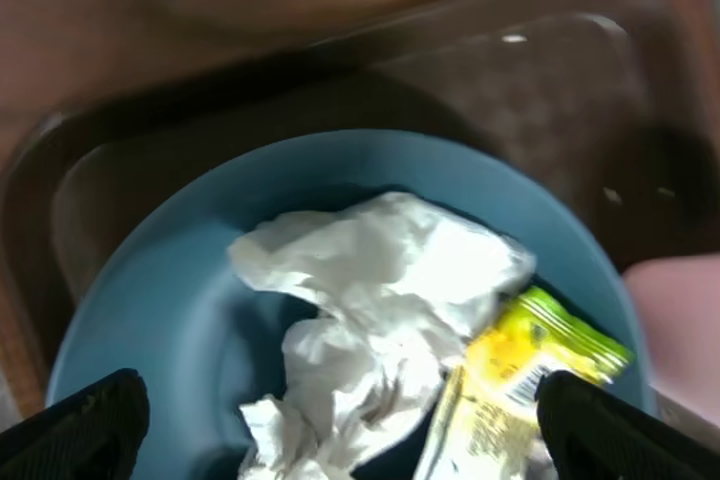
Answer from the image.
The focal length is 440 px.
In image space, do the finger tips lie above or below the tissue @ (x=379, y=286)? below
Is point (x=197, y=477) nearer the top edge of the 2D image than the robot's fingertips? no
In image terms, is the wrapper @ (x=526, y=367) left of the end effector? no
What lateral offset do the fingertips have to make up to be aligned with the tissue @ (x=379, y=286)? right 1.4 cm
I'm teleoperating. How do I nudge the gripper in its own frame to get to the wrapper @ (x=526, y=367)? right 6.9 cm, down 4.1 cm and forward 5.3 cm
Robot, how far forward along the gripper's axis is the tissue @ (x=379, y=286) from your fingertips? 5.6 cm
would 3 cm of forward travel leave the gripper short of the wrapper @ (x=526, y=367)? yes
